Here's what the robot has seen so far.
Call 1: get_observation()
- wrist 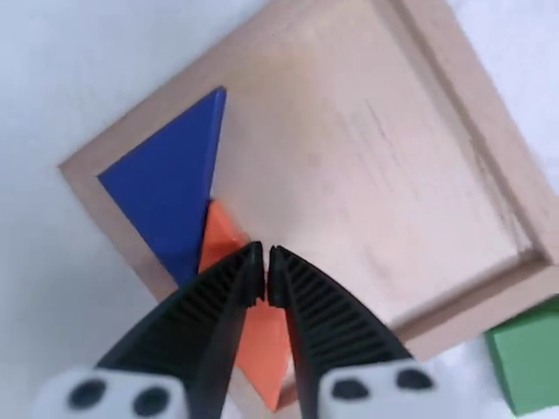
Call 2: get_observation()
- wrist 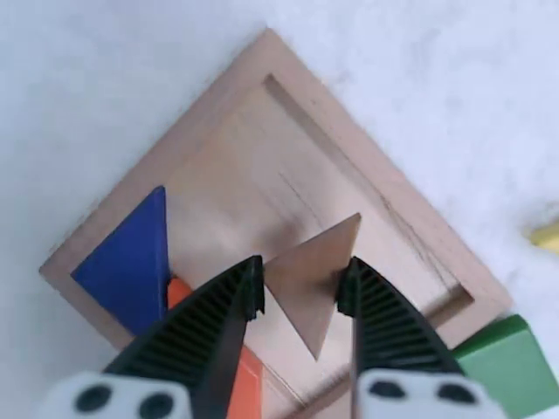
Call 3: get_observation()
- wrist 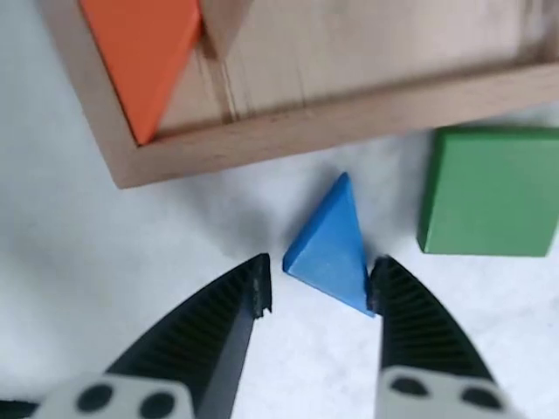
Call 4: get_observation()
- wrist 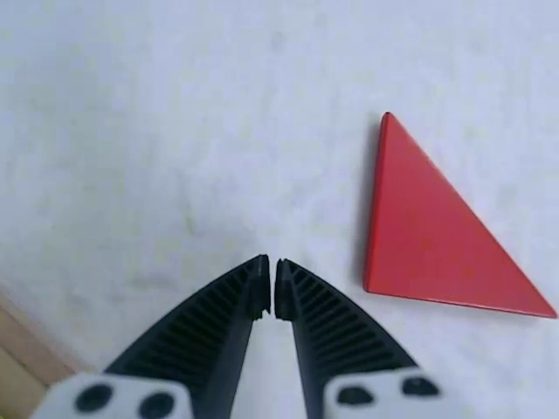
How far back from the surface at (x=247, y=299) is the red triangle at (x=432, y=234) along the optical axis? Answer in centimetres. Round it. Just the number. 4
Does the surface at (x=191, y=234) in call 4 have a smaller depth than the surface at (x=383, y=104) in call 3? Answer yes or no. No
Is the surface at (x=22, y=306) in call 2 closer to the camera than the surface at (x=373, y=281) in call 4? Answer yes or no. No
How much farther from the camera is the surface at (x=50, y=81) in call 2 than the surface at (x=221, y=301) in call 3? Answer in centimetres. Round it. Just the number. 5
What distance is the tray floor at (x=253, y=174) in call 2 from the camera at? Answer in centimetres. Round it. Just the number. 15
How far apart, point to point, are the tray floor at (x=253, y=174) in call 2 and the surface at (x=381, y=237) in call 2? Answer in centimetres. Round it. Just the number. 5
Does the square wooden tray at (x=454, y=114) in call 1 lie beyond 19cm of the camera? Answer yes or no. No
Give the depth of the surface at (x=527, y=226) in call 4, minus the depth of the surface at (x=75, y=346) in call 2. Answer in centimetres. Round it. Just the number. -2
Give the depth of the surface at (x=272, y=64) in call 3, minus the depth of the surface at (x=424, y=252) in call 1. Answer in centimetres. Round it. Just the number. -3
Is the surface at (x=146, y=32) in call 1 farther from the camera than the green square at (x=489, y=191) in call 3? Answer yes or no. Yes
